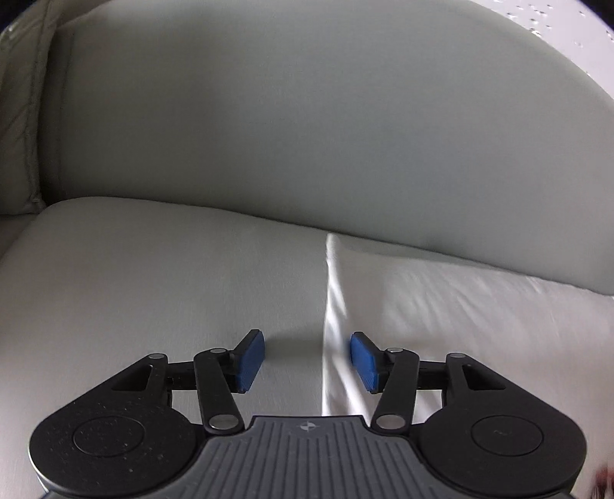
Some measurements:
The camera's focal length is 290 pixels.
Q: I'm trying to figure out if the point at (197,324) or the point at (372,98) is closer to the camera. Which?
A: the point at (197,324)
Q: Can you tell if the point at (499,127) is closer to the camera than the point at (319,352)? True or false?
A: false
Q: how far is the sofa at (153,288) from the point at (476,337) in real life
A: 25.1 cm
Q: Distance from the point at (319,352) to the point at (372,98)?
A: 21.2 cm
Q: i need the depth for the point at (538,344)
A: 19.0 cm
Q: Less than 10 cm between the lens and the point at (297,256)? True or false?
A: false
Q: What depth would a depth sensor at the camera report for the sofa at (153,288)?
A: 19.1 cm
